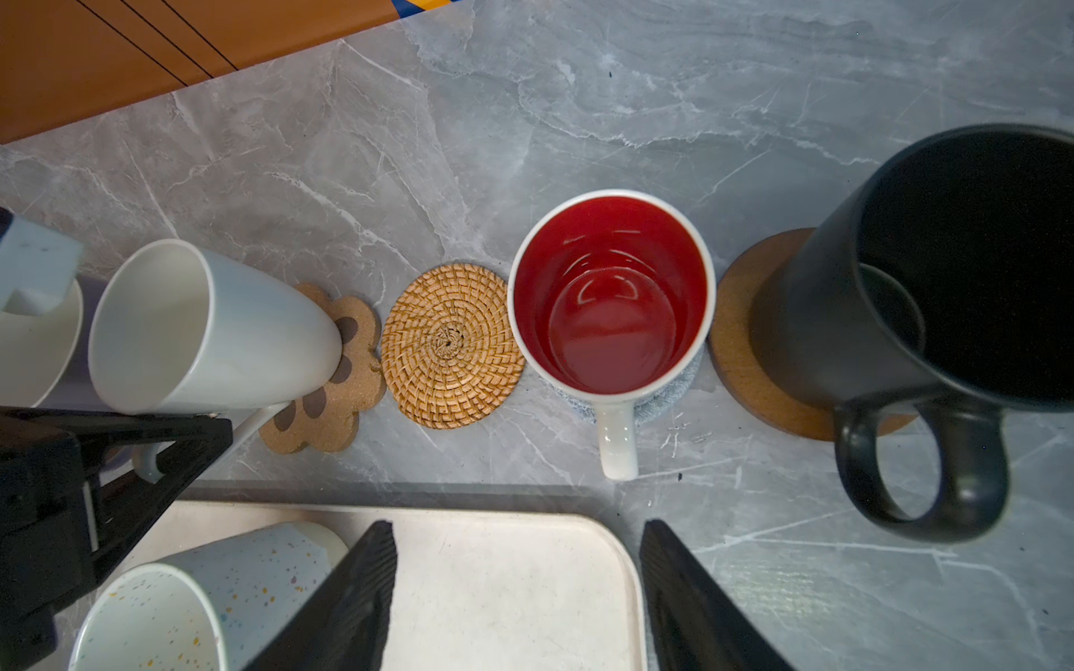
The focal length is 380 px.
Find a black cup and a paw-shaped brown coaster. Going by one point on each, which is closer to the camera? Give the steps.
Black cup: pixel (930, 291), depth ≈ 17.7 cm
Paw-shaped brown coaster: pixel (337, 378), depth ≈ 27.1 cm
Depths: 17.7 < 27.1
Answer: black cup
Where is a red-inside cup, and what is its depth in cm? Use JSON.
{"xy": [610, 302], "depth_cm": 23.0}
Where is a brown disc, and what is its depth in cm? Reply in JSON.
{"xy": [744, 350], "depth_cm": 20.7}
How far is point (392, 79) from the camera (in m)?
0.332
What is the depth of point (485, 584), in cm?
22.1
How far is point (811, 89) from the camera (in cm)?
24.1
